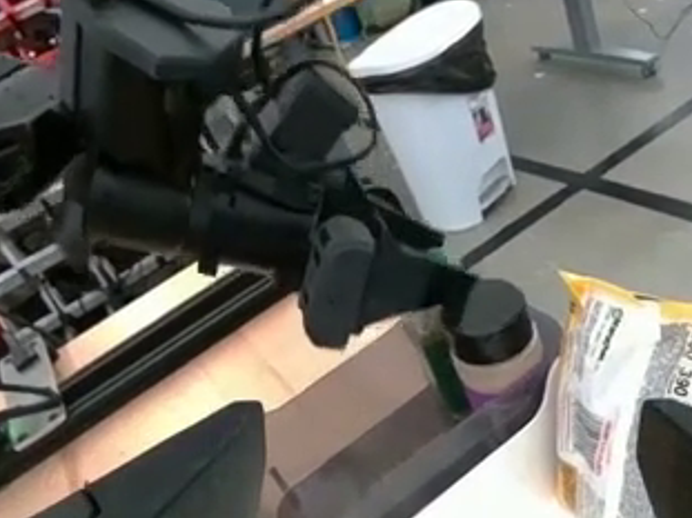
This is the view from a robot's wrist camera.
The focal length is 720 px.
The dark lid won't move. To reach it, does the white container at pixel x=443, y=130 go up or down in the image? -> Down.
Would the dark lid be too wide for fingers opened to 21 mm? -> Yes.
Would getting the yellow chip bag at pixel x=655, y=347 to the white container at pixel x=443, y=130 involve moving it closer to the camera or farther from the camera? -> Farther.
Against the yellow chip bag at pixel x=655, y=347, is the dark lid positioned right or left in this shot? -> Left.
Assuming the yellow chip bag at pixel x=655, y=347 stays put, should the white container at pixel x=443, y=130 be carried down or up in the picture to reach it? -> Down.
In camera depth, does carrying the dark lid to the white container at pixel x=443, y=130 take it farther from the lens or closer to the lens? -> Farther.
